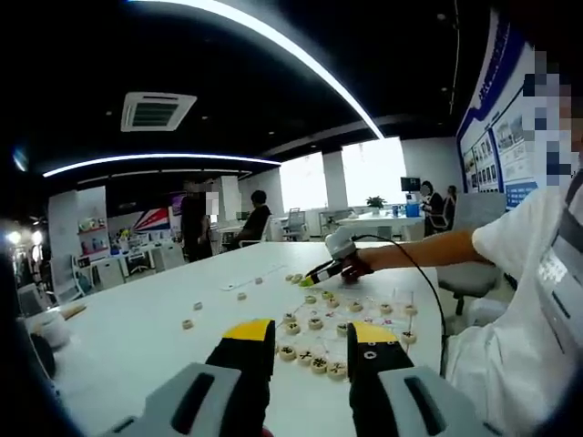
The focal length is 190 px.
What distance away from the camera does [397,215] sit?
232.3cm

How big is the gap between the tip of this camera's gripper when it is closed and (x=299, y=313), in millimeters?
303

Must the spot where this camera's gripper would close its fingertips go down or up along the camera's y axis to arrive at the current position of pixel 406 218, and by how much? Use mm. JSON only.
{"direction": "up", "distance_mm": 246}

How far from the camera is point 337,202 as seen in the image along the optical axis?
16.688 feet

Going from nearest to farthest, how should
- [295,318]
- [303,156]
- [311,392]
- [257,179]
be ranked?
[311,392] → [295,318] → [303,156] → [257,179]

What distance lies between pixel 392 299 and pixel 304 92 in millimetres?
3274

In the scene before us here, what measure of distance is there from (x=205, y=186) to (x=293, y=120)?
13.628 feet

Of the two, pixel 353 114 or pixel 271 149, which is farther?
pixel 271 149

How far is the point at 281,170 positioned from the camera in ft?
19.576

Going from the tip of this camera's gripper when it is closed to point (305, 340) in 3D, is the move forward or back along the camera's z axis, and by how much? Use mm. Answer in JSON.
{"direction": "forward", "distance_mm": 181}

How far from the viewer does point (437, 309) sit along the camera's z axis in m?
0.309

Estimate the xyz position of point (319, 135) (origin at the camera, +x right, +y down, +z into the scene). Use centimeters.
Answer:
(34.4, -243.9, 422.8)

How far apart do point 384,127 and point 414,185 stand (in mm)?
1574

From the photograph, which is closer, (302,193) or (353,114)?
(353,114)

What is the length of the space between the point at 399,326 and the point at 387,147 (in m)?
4.932

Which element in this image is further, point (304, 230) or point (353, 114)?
point (304, 230)

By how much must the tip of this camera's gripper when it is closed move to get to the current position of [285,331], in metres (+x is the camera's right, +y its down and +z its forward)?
(-0.035, 0.134, 0.212)

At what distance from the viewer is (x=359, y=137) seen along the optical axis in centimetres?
441.3

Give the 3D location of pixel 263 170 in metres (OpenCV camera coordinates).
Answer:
(-1.427, -2.239, 6.287)

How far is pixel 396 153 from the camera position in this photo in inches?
160.33

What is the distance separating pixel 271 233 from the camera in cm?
456.3

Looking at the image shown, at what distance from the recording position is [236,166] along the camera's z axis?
227.25 inches

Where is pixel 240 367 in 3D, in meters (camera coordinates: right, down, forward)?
(-0.027, 0.055, 0.064)

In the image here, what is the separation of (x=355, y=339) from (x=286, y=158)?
6.197 meters

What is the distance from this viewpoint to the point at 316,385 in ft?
0.649

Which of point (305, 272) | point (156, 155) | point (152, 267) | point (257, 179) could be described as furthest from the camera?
point (257, 179)

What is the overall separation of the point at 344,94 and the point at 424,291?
8.922 ft
